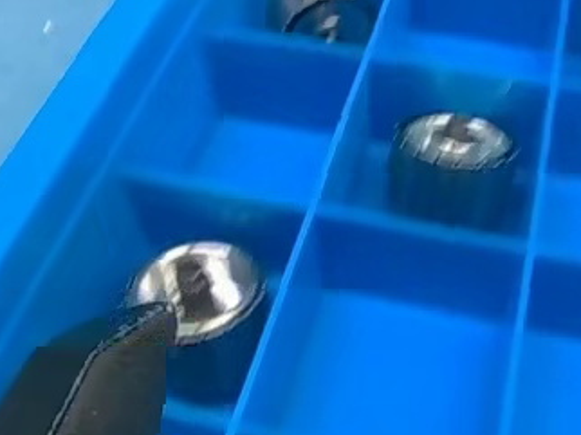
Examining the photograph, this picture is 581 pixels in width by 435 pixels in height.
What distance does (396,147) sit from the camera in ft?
0.630

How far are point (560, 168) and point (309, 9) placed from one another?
8.9cm

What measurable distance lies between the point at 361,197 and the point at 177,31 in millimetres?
68

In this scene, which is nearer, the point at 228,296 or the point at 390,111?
the point at 228,296

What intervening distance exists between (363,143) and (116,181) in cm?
7.1

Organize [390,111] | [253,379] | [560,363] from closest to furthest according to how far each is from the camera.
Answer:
[253,379], [560,363], [390,111]

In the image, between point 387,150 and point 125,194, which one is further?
point 387,150

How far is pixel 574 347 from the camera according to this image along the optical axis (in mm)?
176

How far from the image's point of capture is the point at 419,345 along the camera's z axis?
180 millimetres

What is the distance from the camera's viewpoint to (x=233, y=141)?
0.223m

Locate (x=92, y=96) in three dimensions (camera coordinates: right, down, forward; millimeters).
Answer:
(-46, -28, 172)

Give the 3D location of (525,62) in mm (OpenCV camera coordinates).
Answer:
(78, -51, 235)

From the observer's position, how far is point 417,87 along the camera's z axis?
0.202 meters

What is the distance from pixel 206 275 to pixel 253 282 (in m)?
0.011

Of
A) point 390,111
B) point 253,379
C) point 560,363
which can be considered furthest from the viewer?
point 390,111

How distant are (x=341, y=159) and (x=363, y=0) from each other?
6.6 cm

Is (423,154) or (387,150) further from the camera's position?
(387,150)

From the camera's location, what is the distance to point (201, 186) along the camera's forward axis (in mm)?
178

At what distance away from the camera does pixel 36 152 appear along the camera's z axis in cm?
16.1

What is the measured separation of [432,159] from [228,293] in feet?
0.209

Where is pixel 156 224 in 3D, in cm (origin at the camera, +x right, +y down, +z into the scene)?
(-3.4, 0.2, 18.8)

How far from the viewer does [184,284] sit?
0.165m

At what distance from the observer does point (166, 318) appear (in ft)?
0.325
